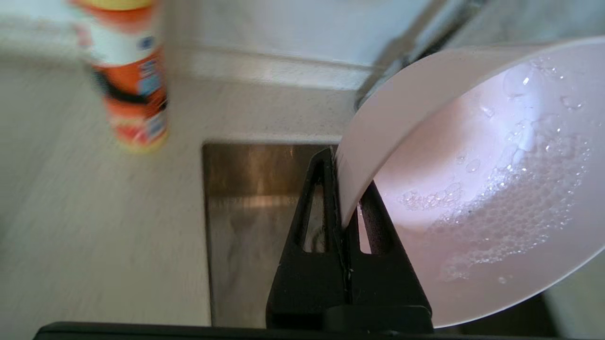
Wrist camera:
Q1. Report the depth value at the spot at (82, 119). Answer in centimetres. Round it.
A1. 33 cm

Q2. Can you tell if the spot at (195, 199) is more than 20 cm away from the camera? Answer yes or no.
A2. Yes

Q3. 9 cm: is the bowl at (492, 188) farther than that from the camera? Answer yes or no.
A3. Yes

